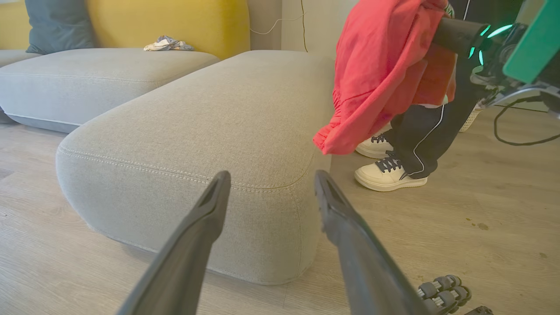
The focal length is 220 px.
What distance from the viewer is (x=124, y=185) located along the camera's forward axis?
0.38 m

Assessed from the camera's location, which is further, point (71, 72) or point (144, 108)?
point (71, 72)

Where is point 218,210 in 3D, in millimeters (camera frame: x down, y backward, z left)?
(23, -85, 24)

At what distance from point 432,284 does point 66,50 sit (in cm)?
180.6

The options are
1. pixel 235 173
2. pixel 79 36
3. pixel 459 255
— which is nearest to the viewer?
pixel 235 173

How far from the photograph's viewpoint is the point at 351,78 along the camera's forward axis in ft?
0.59

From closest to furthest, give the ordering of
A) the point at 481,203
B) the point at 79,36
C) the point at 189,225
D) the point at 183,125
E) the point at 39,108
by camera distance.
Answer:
the point at 189,225, the point at 183,125, the point at 481,203, the point at 39,108, the point at 79,36

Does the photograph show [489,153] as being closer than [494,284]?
No

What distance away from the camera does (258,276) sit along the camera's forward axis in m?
0.40

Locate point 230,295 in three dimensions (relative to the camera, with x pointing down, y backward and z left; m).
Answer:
(0.343, -0.505, 0.114)

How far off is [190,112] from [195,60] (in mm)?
639

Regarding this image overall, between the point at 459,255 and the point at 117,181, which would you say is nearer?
the point at 117,181

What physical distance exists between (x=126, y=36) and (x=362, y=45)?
1.57 metres

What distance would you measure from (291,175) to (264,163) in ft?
0.16

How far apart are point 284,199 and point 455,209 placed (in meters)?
0.76

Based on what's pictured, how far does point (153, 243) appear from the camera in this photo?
44.5 centimetres

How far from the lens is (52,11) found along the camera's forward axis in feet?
3.76

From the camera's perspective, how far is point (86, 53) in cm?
104.9

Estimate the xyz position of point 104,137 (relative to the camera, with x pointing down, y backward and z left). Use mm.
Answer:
(-28, -410, 339)

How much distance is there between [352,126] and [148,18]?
1448mm

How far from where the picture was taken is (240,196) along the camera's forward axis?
1.088ft

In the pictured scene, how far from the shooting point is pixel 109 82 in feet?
2.56

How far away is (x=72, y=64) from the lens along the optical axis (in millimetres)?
877
